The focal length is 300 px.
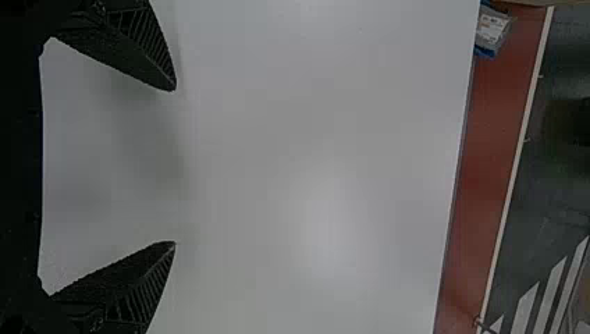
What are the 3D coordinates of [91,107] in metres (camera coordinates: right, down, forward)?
(-0.129, -0.037, 0.189)

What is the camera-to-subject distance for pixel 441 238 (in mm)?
417

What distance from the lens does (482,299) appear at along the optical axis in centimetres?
285.1

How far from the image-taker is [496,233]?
2.656 m

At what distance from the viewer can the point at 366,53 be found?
0.264 meters

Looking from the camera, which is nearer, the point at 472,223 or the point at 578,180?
the point at 472,223

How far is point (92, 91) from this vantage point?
7.36 inches

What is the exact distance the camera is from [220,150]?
0.737 ft

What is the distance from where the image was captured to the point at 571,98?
2.860 metres

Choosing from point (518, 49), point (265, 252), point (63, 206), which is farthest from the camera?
point (518, 49)

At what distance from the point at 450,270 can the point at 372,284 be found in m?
2.337

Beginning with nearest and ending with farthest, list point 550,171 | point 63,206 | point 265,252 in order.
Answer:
point 63,206
point 265,252
point 550,171

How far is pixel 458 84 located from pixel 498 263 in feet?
10.630

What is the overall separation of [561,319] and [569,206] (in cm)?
274.5

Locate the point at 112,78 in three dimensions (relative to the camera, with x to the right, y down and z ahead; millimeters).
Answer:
(-117, -56, 191)

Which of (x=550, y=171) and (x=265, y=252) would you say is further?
(x=550, y=171)

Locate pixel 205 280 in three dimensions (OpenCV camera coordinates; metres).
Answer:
(-0.075, 0.096, 0.252)

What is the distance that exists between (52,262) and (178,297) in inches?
3.60

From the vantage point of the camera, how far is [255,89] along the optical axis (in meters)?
0.220

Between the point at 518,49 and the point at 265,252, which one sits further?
the point at 518,49

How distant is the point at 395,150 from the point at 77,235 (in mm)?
288

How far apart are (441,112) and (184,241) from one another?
30.1 cm

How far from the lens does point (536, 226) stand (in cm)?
322.9
